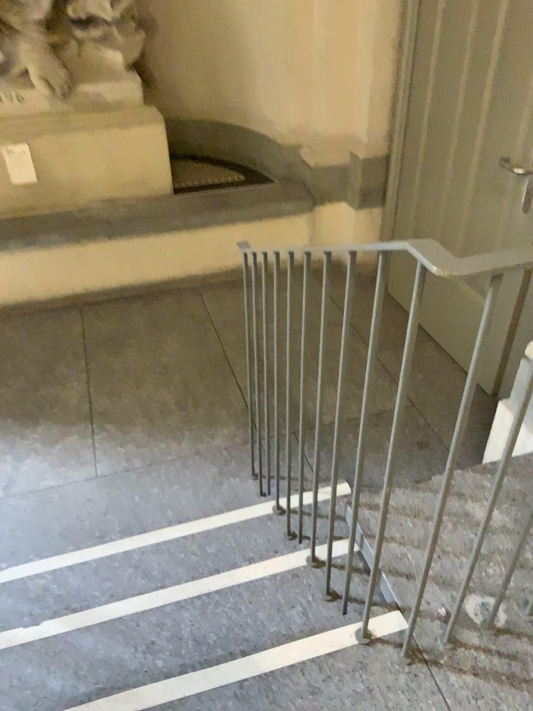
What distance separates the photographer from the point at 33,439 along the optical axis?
2629mm

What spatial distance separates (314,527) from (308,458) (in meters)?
0.32

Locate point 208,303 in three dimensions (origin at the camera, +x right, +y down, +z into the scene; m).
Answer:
(-0.36, -0.30, 3.54)

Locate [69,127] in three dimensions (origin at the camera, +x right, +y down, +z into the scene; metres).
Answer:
(-1.08, -1.23, 3.22)

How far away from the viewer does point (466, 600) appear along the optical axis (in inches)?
56.9

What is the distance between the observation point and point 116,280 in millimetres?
3566

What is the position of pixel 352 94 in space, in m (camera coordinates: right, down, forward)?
(0.47, -1.44, 3.28)

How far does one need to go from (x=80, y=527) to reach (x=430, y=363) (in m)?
1.79

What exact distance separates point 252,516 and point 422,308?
1.56 meters

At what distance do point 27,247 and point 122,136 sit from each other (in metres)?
0.81

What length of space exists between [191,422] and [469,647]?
1595 millimetres

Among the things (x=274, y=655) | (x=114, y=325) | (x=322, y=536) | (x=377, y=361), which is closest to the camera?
(x=274, y=655)

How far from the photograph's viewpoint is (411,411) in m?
2.63

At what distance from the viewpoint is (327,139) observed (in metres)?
3.49

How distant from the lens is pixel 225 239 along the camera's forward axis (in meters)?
3.69

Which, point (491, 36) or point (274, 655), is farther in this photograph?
point (491, 36)

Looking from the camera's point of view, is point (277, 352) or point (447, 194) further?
point (447, 194)

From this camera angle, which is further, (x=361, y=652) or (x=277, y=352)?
(x=277, y=352)

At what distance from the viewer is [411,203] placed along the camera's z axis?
312 cm

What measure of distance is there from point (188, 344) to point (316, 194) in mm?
1263

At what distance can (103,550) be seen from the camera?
1957 millimetres

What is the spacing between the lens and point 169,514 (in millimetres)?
2277

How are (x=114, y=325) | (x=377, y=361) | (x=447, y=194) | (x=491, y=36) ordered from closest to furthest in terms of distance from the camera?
1. (x=491, y=36)
2. (x=447, y=194)
3. (x=377, y=361)
4. (x=114, y=325)
